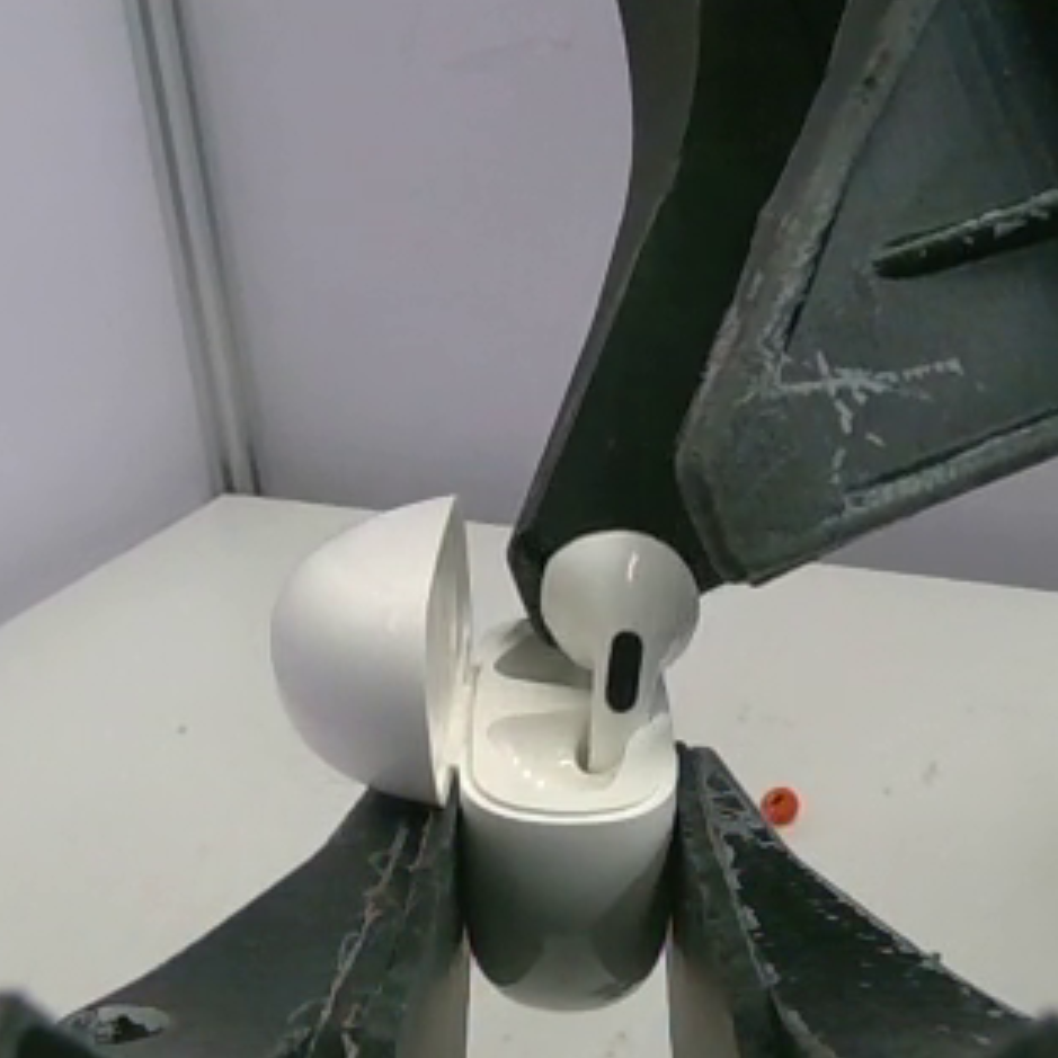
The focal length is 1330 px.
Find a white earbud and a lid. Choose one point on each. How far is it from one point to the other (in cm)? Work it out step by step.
White earbud: at (620, 589), depth ~ 13.5 cm
Lid: at (373, 623), depth ~ 11.9 cm
Gap in the image plane ~ 2.3 cm
Depth gap = 13.5 - 11.9 = 1.6 cm
Total distance = sqrt(gap in the image plane**2 + depth gap**2) = sqrt(2.3**2 + 1.6**2) = 2.8 cm
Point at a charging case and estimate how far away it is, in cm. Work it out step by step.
Pixel: (424, 708)
Edges: (343, 534), (660, 943)
Apparent size = sqrt((660 - 343)**2 + (943 - 534)**2) = 517 px
Physical size ~ 4.9 cm
Depth = focal length * physical size / apparent size = 1330 * 4.9 / 517 = 12.6 cm
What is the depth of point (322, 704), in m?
0.120
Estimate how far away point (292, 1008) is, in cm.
7.6
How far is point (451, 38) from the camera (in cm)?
78.3
